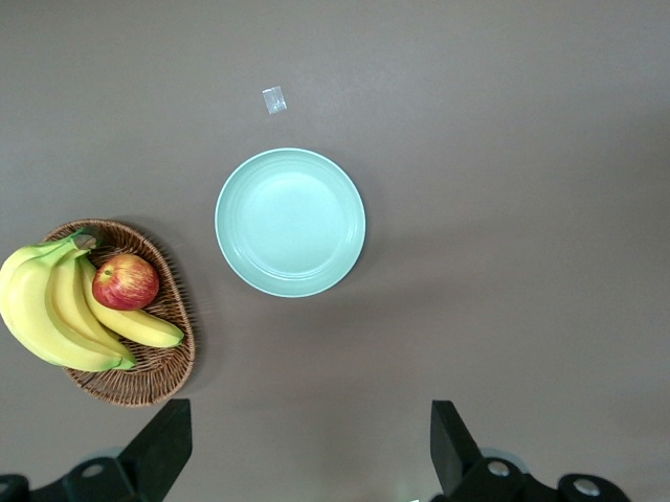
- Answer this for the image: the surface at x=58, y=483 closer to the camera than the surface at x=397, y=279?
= yep
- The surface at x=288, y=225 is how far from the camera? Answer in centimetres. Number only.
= 55.1
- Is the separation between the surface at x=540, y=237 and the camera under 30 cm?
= nope
